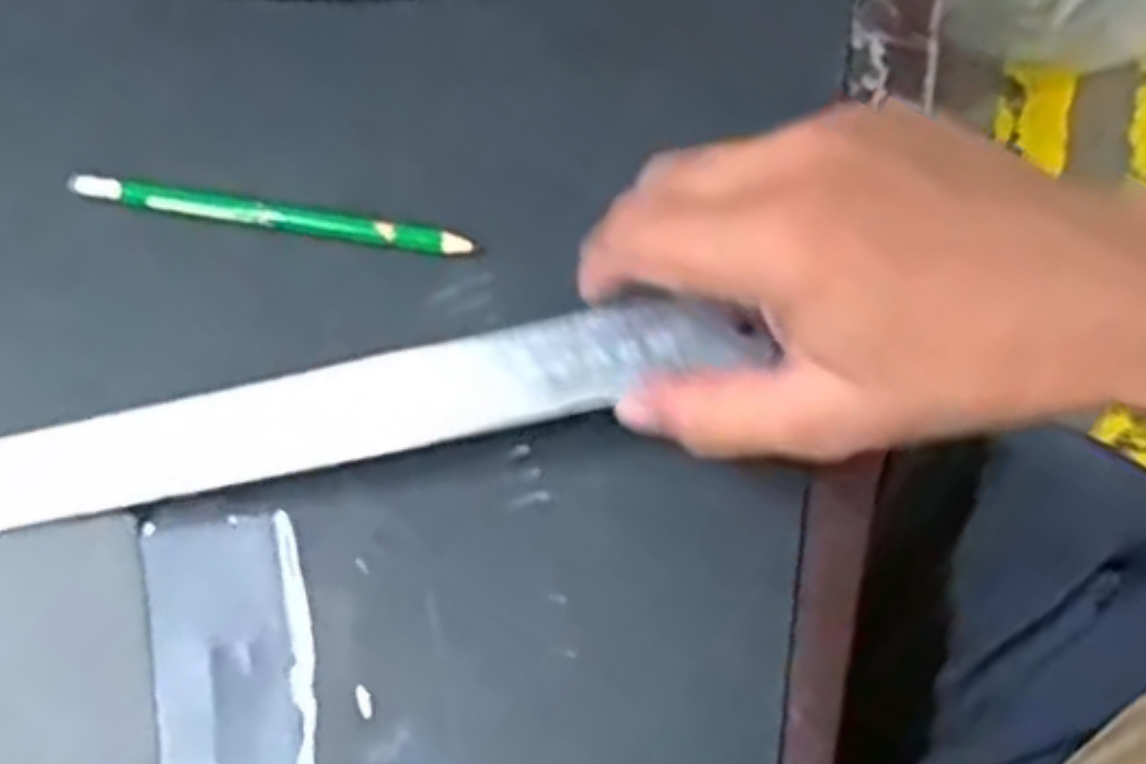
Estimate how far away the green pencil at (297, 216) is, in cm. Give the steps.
Opposite edges: (66, 183), (477, 247)
Actual span across the line of sight ~ 13.9 cm
Span in the image = sqrt((477 - 66)**2 + (247 - 183)**2) = 416 px
Focal length ~ 1320 px
Depth = focal length * actual span / span in the image = 1320 * 13.9 / 416 = 44.1 cm
